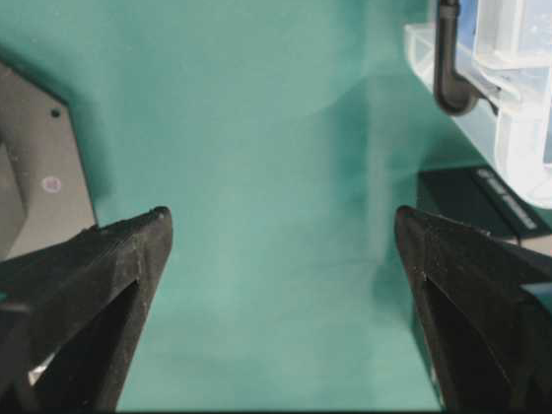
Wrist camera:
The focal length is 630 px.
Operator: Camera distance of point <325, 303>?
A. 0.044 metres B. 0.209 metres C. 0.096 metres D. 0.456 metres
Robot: D.
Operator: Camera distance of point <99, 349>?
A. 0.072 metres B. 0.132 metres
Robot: B.
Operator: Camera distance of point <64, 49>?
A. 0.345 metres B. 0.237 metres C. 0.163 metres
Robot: A.
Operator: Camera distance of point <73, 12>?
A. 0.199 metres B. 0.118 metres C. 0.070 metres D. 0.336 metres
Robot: D.
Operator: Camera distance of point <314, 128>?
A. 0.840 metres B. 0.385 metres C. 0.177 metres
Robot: B.
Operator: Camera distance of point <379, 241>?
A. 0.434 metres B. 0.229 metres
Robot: A.
